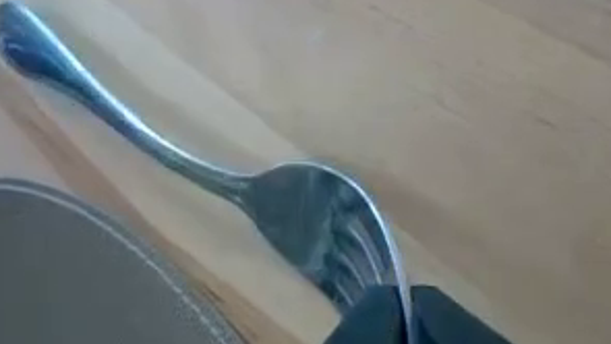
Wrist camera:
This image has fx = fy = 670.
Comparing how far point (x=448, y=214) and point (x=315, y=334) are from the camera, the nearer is point (x=448, y=214).
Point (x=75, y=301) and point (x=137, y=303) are 3.2cm apart.
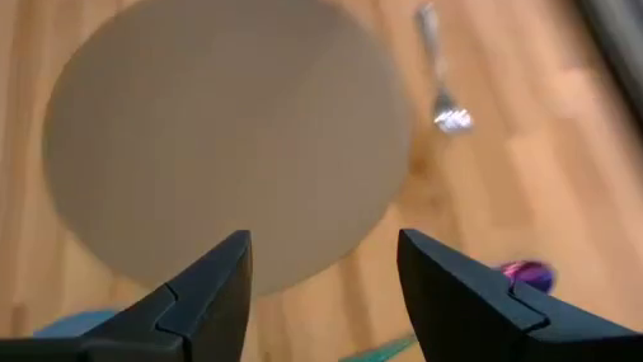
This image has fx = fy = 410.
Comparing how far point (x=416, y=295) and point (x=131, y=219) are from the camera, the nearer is point (x=416, y=295).
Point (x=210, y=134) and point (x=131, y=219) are 11.3cm apart.
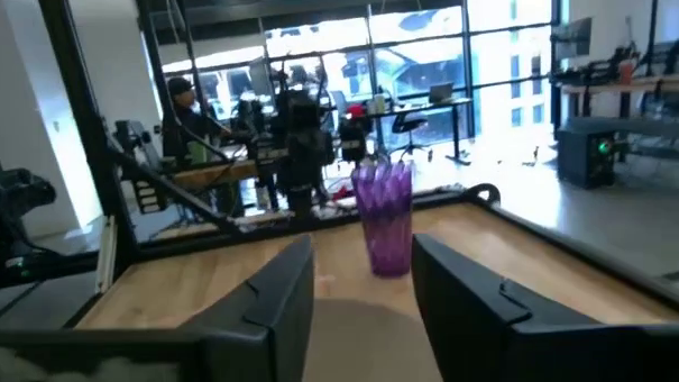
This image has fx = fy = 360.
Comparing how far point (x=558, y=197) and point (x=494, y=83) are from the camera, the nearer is point (x=558, y=197).
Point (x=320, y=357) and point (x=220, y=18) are 514.1cm apart.
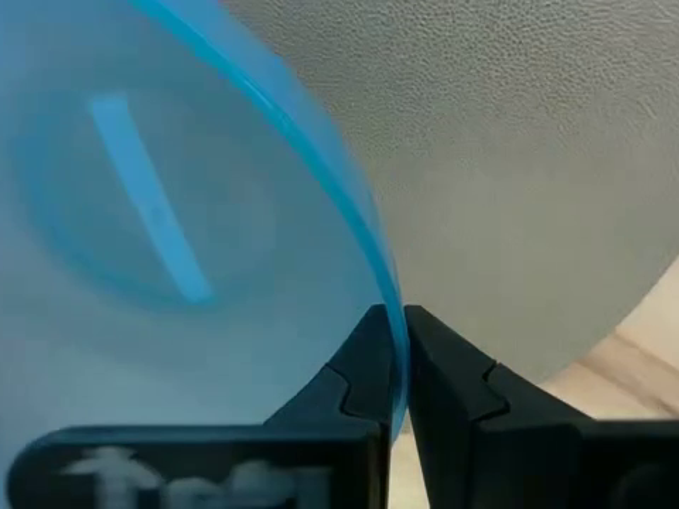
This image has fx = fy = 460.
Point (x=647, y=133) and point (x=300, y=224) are 12.1cm apart.
